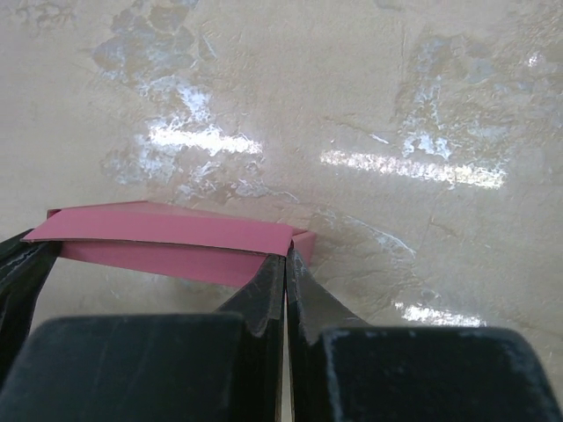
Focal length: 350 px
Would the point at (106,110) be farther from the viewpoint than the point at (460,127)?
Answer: Yes.
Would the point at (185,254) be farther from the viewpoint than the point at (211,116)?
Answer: No.
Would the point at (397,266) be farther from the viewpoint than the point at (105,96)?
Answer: No.
